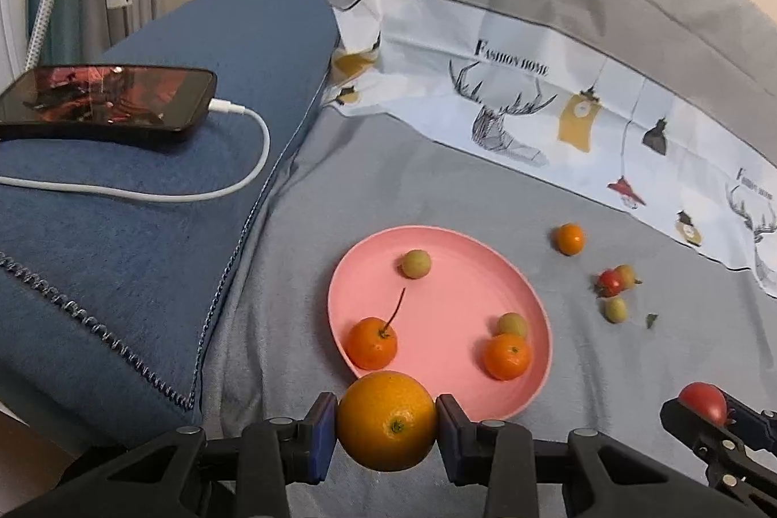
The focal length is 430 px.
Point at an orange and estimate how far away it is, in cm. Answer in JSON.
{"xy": [387, 421], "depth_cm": 12.4}
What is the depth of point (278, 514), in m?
0.064
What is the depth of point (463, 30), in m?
0.560
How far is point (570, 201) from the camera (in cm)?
54.3
